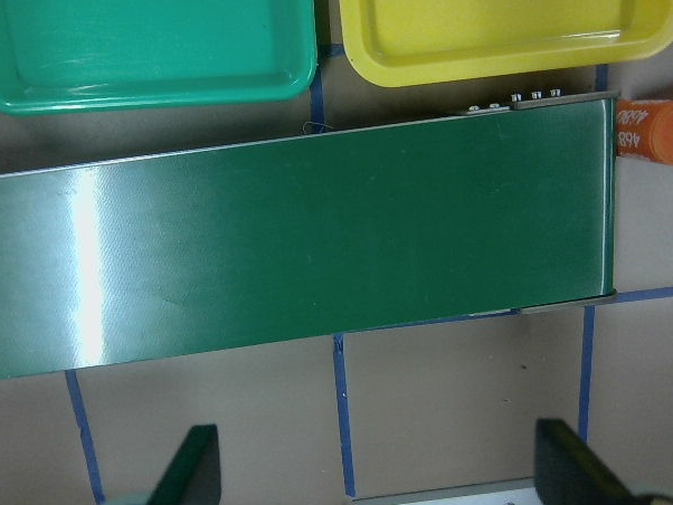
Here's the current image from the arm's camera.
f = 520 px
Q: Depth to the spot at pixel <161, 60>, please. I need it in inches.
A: Roughly 15.8 inches.
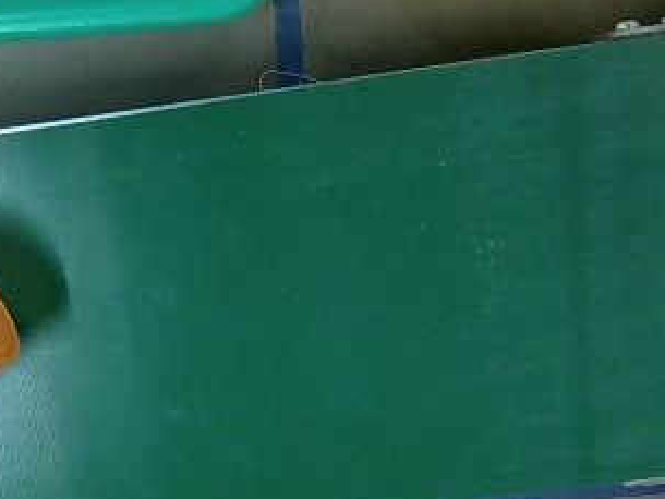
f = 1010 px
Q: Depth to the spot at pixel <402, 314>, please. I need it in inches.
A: Roughly 13.6 inches.
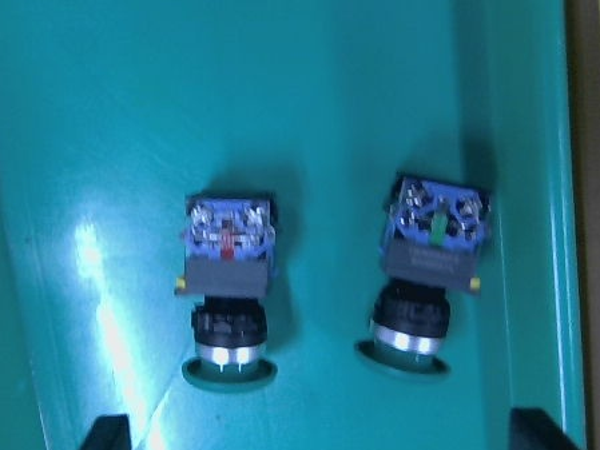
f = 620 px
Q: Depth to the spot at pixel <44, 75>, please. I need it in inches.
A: Roughly 9.9 inches.
